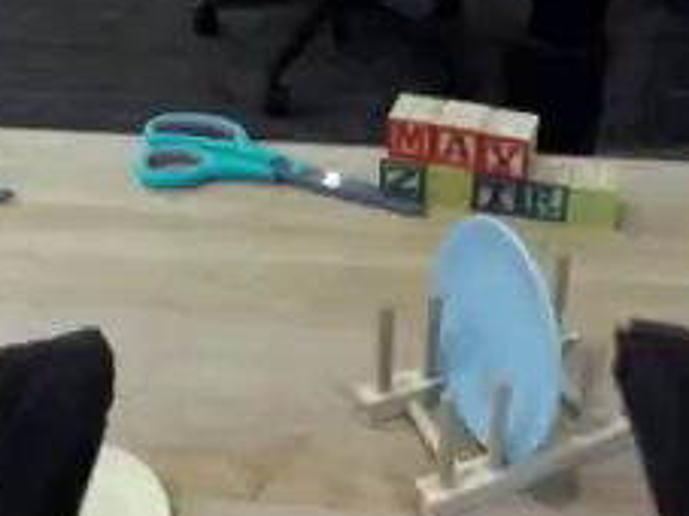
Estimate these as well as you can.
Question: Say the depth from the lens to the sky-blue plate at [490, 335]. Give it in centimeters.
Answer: about 52.4 centimeters

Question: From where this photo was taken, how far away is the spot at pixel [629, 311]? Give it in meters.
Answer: about 0.631 meters

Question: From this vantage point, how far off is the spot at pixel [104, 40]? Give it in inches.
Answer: about 109.7 inches

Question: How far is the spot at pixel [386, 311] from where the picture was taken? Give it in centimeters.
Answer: about 53.1 centimeters

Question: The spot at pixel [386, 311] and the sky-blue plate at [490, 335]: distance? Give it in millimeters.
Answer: about 50 millimeters

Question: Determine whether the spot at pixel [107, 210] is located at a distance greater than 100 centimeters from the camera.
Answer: no

